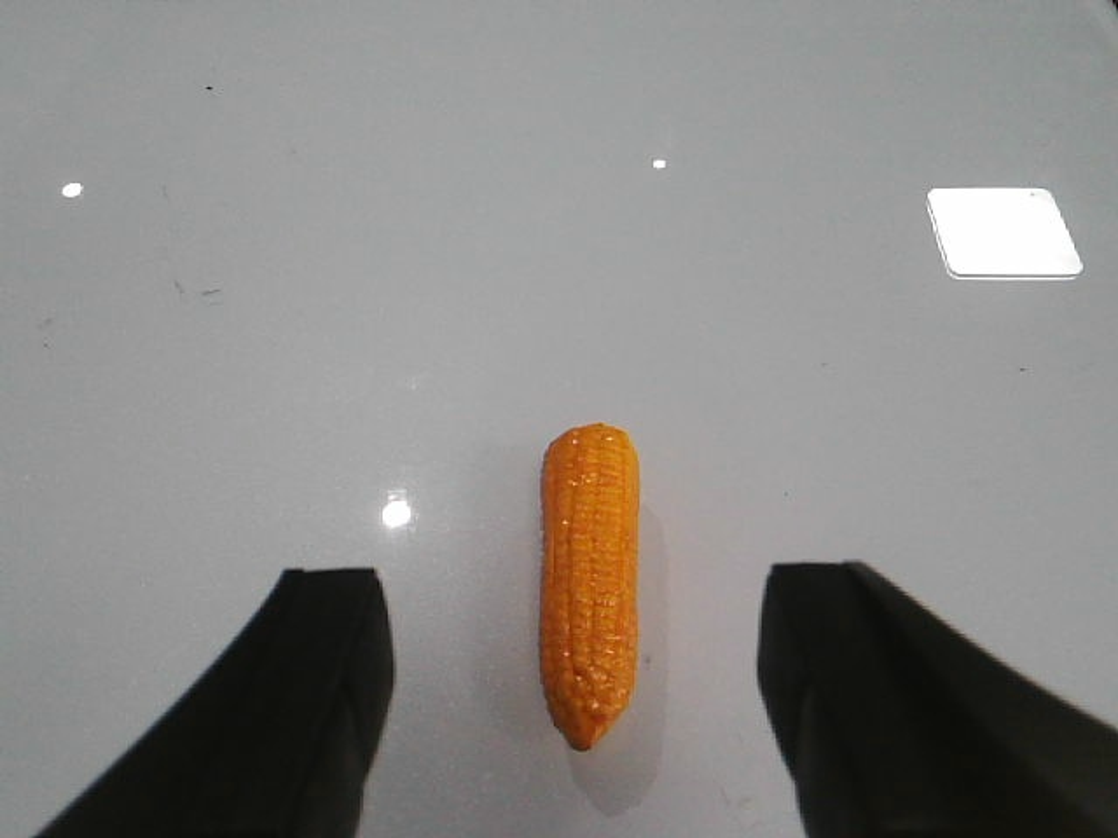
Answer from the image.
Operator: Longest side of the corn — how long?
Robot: 13.1 cm
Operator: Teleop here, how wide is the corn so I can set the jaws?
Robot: 3.7 cm
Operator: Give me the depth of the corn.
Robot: 36.1 cm
